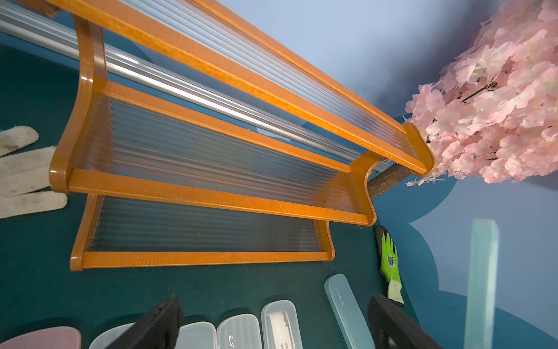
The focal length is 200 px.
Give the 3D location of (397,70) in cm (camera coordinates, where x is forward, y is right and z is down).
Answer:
(47.4, 29.7, -27.1)

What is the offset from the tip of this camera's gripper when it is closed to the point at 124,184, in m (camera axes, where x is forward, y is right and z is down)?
(0.104, -0.154, -0.056)

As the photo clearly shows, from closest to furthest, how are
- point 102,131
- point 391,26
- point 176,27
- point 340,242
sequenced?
point 176,27
point 102,131
point 391,26
point 340,242

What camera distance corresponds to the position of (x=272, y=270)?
1.376ft

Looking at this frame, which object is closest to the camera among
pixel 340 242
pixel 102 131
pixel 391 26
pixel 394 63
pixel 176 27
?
pixel 176 27

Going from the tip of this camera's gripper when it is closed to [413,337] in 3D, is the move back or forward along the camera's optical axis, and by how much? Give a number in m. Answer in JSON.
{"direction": "back", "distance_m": 0.031}

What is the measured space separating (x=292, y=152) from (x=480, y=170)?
397 millimetres

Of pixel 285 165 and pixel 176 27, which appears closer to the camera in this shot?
pixel 176 27

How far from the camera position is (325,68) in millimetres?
455

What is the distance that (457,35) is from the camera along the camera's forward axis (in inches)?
16.38

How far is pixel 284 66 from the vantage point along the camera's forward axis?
0.705 ft

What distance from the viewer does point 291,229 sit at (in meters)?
0.476

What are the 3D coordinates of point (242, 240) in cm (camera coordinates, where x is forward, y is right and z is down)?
(39.8, -6.6, 9.8)

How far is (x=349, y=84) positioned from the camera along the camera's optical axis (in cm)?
49.9

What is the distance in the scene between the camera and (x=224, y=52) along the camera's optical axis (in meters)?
0.169

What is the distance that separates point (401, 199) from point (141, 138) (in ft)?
2.657

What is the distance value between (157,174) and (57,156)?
0.254ft

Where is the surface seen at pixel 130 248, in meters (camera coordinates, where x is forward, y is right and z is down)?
(0.294, -0.219, 0.082)

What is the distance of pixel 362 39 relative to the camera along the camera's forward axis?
16.15 inches

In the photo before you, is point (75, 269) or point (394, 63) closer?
point (75, 269)

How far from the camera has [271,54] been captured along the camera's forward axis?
0.212 meters

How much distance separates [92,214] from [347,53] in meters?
0.539

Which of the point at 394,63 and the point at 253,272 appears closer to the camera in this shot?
the point at 253,272

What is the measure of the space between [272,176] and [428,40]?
44.8 centimetres

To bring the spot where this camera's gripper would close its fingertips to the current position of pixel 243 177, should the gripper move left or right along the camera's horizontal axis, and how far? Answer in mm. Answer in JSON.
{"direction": "left", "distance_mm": 47}

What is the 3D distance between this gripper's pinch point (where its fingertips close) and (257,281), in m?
0.322

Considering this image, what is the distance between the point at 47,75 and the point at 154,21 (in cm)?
39.1
